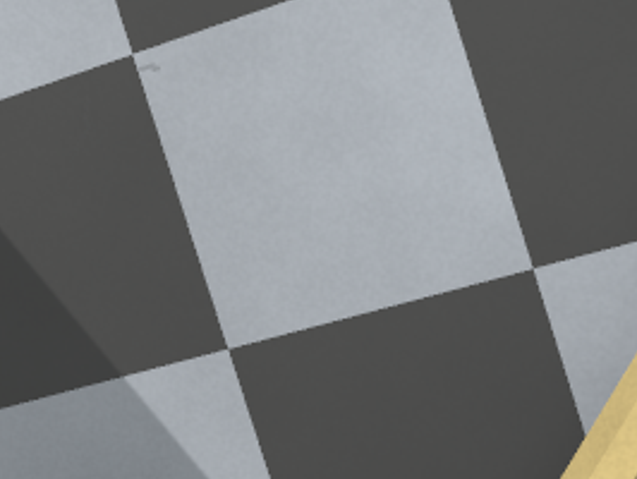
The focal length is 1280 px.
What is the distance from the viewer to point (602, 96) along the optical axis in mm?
162

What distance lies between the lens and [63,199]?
7.02 inches

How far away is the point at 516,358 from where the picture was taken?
0.170 metres

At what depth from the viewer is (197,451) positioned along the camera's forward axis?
7.14 inches

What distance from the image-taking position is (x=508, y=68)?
164mm

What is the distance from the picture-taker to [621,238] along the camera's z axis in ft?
0.542
